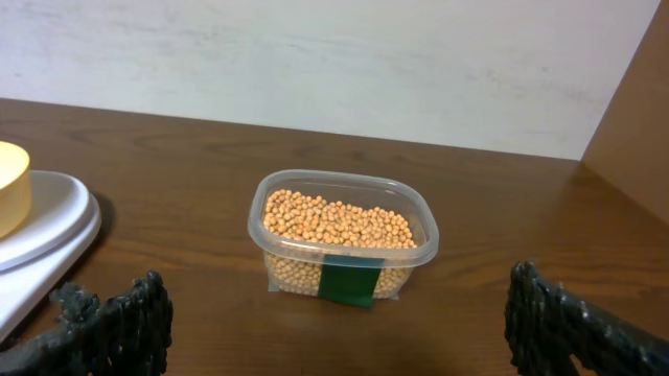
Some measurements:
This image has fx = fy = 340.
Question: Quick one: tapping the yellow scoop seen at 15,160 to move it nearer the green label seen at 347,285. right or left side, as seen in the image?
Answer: left

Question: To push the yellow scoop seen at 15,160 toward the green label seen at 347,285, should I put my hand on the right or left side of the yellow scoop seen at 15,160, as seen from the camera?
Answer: left

